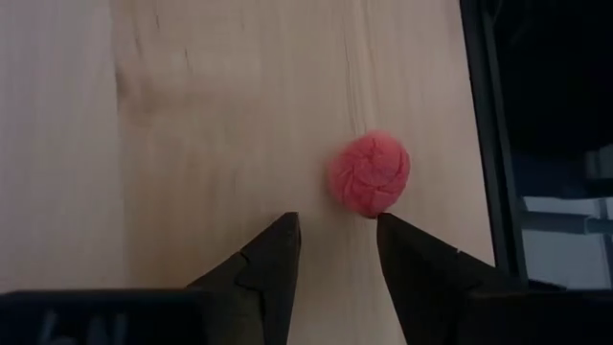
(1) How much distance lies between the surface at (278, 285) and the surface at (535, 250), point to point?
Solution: 144 millimeters
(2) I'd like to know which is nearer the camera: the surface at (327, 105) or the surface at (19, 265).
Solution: the surface at (19, 265)
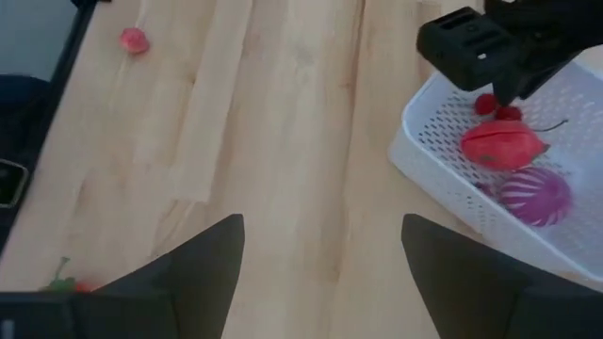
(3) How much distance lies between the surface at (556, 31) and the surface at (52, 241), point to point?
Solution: 456 millimeters
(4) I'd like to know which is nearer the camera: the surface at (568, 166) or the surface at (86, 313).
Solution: the surface at (86, 313)
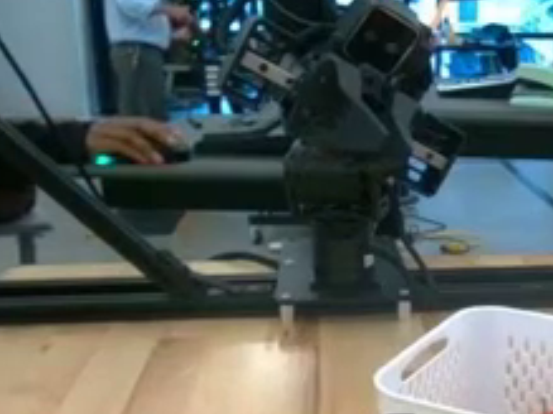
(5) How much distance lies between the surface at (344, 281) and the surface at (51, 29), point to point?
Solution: 4859 millimeters
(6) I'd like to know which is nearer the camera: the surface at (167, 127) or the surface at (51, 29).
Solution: the surface at (167, 127)
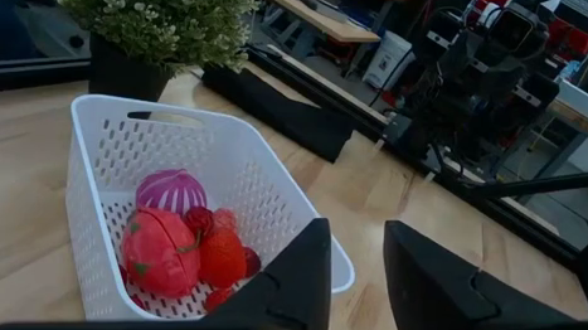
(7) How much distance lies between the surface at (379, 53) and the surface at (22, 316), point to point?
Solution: 3972 millimeters
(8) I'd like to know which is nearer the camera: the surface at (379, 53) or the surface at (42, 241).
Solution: the surface at (42, 241)
